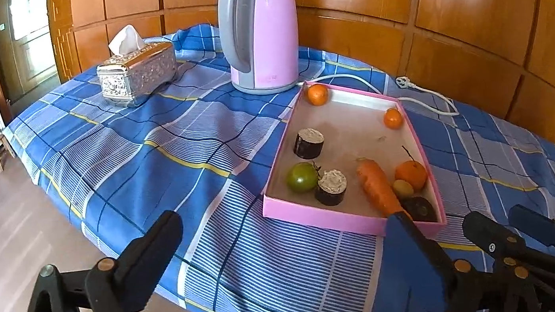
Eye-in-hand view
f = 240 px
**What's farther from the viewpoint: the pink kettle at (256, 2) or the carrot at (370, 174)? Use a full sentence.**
Given the pink kettle at (256, 2) and the carrot at (370, 174), the farther one from the lens is the pink kettle.

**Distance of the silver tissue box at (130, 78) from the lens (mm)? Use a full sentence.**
From the lens, the silver tissue box at (130, 78) is about 404 millimetres away.

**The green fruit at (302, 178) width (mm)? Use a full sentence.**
Width-wise, the green fruit at (302, 178) comes in at 33 millimetres.

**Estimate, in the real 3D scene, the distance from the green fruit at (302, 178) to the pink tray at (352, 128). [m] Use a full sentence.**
Measured point to point, the green fruit at (302, 178) and the pink tray at (352, 128) are 0.176 metres apart.

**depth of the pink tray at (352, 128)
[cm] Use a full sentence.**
From the viewpoint of this photo, the pink tray at (352, 128) is 38.2 centimetres away.

